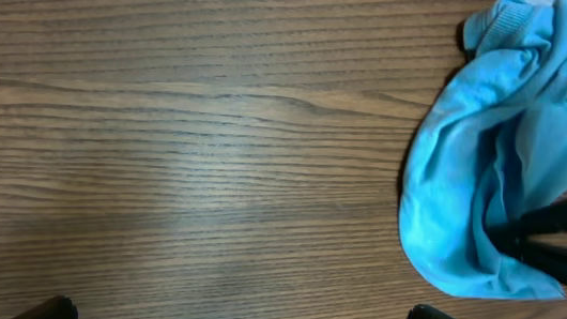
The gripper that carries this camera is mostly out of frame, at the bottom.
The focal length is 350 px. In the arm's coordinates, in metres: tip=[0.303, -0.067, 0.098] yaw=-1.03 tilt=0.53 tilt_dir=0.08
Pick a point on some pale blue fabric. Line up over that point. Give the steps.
Pale blue fabric: pixel (494, 164)
Going straight down, the gripper lands at: (193, 254)
Gap right in the picture ~ 0.213 m
Gap up in the picture ~ 0.059 m
Picture right, in the arm's axes = (cos(yaw), sin(yaw)) = (cos(-1.03), sin(-1.03)) = (0.515, -0.857)
Picture up, in the arm's axes = (-sin(yaw), cos(yaw)) = (0.857, 0.515)
Move = gap right * picture right + gap up * picture up = 0.213 * (0.515, -0.857) + 0.059 * (0.857, 0.515) = (0.160, -0.152) m
Goal = tip + move = (0.303, -0.067) + (0.160, -0.152) = (0.463, -0.219) m
Length of the move = sqrt(0.160**2 + (-0.152)**2) = 0.221 m
Lined up already (within 0.02 m)? 0.221 >= 0.02, so no
